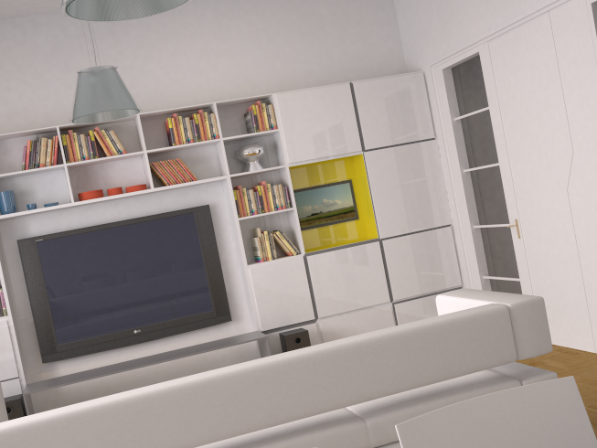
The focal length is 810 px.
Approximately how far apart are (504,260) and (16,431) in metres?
5.52

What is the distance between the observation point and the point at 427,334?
11.4ft

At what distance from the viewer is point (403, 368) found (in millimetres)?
3435

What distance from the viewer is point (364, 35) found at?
791 centimetres

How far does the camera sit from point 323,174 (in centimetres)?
767

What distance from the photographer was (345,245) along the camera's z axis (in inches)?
292

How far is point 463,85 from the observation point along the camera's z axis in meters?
7.57

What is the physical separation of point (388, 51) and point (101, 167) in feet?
9.80

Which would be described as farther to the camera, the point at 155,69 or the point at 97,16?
the point at 155,69

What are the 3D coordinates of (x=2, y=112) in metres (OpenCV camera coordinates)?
(-2.54, -0.95, 7.03)

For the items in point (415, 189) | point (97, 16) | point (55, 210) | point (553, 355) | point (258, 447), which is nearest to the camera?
point (97, 16)

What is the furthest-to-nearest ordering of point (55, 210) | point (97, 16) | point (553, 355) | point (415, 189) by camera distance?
point (415, 189) > point (55, 210) > point (553, 355) > point (97, 16)

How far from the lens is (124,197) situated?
7103 mm

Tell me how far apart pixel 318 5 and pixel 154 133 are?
2.02 m

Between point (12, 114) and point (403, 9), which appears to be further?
point (403, 9)

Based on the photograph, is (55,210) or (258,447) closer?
(258,447)

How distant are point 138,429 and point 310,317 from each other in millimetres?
4210

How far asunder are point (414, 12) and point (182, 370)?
155 inches

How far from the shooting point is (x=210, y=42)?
7.51 metres

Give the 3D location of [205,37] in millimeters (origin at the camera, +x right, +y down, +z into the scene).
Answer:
(-855, -1716, 7501)

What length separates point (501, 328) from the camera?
3559mm

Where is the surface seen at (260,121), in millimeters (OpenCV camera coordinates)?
(-343, -920, 7286)

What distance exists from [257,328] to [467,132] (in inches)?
104
